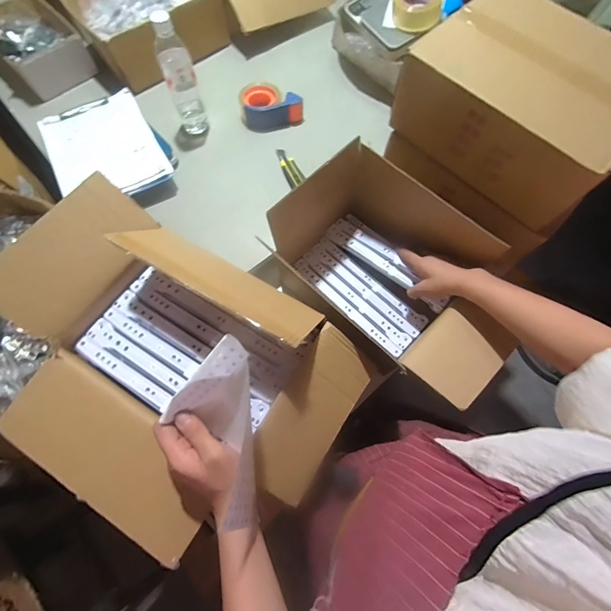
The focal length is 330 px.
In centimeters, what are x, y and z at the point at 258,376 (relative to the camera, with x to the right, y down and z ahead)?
(-7.1, 10.5, 48.7)

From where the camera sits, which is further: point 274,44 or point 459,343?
point 274,44

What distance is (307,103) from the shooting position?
82.9cm

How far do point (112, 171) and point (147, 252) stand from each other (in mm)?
380

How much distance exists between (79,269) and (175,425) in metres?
0.294

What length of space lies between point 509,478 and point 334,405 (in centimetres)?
27.1

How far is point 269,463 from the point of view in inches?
17.14

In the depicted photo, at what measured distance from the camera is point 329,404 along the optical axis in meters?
0.479

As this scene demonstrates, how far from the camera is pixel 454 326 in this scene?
0.591 m

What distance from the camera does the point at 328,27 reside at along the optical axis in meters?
0.901

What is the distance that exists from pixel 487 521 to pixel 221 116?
3.044 feet

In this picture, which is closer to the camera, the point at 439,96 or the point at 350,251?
the point at 439,96

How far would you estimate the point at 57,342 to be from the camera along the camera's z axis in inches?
18.41

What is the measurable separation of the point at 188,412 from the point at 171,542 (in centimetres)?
17.0

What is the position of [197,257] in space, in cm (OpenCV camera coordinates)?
(-15.9, -7.1, 48.1)

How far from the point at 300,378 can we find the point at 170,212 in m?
0.476

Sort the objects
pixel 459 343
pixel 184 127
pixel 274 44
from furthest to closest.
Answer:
1. pixel 274 44
2. pixel 184 127
3. pixel 459 343

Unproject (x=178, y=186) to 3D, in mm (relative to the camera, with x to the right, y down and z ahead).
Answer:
(-285, -269, 736)

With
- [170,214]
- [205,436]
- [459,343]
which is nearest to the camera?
[205,436]

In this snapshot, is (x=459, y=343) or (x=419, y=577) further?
(x=459, y=343)

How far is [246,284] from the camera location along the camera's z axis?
18.42 inches

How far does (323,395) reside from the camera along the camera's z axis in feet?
1.556

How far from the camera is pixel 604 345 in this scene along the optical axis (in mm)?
396
